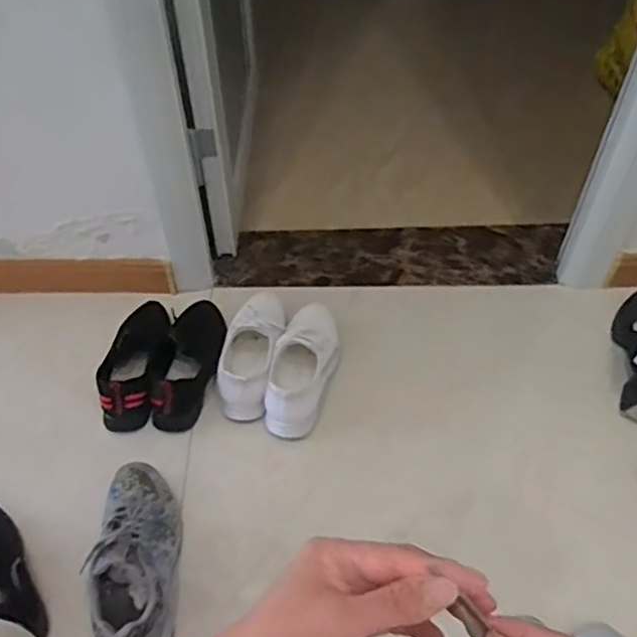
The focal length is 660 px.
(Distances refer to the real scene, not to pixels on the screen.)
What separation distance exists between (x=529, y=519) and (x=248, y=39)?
1.197 meters

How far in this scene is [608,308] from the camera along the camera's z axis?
1157 millimetres

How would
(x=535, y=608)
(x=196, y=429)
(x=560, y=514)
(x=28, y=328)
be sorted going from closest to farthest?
(x=535, y=608) < (x=560, y=514) < (x=196, y=429) < (x=28, y=328)

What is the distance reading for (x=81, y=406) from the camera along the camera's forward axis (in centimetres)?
102.1

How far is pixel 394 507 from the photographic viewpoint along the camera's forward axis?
0.919 m

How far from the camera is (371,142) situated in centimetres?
158.8

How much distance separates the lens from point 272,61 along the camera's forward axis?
1.688 meters

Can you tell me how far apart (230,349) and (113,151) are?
0.365 meters

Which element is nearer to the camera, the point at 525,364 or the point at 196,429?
the point at 196,429

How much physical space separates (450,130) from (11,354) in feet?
3.701

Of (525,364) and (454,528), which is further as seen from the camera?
(525,364)

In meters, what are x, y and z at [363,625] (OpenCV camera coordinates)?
(0.021, 0.144, 0.303)

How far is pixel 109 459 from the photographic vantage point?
37.98 inches

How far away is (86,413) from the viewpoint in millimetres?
1015

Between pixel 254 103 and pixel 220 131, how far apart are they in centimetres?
47.0

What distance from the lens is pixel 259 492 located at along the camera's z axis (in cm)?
92.5

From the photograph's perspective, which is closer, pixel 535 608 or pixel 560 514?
pixel 535 608

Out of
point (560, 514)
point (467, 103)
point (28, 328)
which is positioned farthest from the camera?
point (467, 103)

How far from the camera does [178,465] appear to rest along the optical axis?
97.4cm

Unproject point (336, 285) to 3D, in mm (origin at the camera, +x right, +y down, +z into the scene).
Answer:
(30, -60, 1238)

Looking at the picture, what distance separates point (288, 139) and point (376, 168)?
0.215 meters

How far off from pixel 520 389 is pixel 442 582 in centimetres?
82.0

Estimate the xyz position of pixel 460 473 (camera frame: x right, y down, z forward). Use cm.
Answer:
(20.3, 22.6, 96.8)
